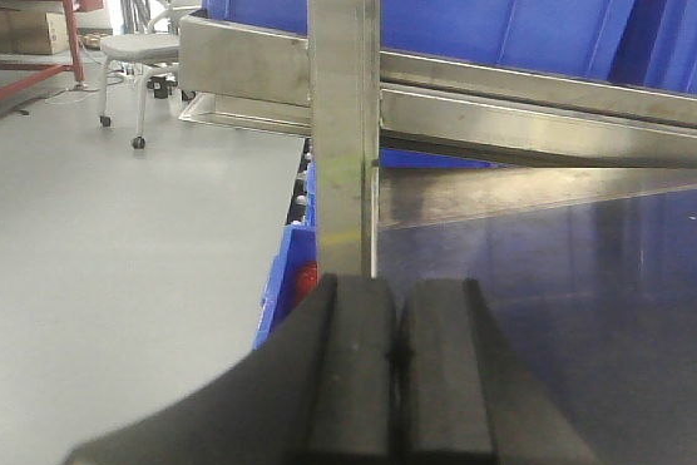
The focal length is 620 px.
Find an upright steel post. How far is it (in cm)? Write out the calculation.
Position in the image: (342, 88)
Endpoints: (310, 88), (379, 88)
Size in the image = 379 - 310 = 69 px
True size ≈ 6.2 cm
Depth = focal length · true size / size in the image = 620 · 6.2 / 69 = 55.7 cm
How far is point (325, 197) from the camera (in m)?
0.589
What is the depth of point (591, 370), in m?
0.303
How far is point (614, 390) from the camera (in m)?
0.297
